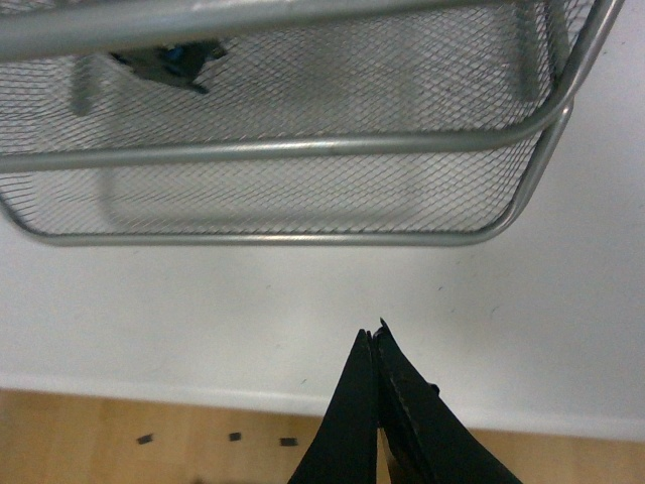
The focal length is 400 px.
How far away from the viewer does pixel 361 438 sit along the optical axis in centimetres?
6.6

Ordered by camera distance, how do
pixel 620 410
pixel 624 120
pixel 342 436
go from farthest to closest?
pixel 624 120 → pixel 620 410 → pixel 342 436

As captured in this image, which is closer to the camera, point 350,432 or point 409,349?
point 350,432

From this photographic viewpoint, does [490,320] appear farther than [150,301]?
No

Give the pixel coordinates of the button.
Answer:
(166, 59)

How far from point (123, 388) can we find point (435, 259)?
0.596ft

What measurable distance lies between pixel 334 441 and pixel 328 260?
14.9cm

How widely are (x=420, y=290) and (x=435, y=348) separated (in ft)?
0.094

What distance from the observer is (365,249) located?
210mm

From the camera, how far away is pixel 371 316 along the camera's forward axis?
0.203 m

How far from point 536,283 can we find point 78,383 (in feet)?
0.823

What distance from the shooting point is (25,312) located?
0.790 feet

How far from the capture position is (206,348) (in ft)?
0.704

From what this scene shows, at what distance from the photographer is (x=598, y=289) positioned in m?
0.189

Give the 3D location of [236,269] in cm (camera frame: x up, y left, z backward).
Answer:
(-1.3, 4.8, -22.1)

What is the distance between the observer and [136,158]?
13.9cm

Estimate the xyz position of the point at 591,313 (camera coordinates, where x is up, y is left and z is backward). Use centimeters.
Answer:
(-3.1, -12.6, -18.7)

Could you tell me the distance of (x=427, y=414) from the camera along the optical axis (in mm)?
71
